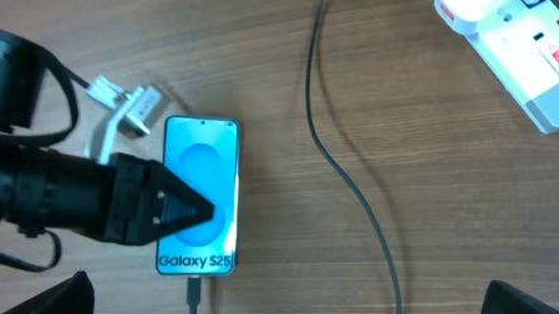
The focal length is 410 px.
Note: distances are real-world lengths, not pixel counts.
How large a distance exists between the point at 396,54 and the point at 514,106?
111 millimetres

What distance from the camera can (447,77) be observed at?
14.07 inches

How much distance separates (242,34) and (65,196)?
0.235m

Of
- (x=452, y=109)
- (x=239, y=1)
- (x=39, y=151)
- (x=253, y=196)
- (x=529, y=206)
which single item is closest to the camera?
(x=39, y=151)

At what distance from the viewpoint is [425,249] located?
340mm

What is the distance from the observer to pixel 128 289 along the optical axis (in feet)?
1.336

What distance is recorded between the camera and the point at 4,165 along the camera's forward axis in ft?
0.861

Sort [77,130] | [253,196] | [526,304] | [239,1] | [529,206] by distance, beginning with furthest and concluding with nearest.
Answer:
[77,130]
[239,1]
[253,196]
[529,206]
[526,304]

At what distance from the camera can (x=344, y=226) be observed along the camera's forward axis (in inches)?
14.22

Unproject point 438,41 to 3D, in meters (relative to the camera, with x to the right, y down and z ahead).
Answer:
(0.146, -0.106, 0.364)

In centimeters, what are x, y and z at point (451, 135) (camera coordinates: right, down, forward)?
(15.0, -1.9, 34.9)

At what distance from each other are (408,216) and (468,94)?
0.120 meters

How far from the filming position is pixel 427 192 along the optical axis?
0.347 m

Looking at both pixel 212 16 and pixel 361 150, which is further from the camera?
pixel 212 16

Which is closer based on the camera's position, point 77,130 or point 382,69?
point 382,69

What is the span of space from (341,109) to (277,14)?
0.403 ft

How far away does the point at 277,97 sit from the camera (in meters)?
0.398

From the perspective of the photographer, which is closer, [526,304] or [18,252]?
[526,304]

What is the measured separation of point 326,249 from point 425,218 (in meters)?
0.090

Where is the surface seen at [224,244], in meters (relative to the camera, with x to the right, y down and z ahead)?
(-0.049, 0.078, 0.363)

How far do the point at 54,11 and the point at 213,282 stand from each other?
380 mm

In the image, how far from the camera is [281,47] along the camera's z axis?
1.327 ft

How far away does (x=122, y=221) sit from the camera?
0.292 meters
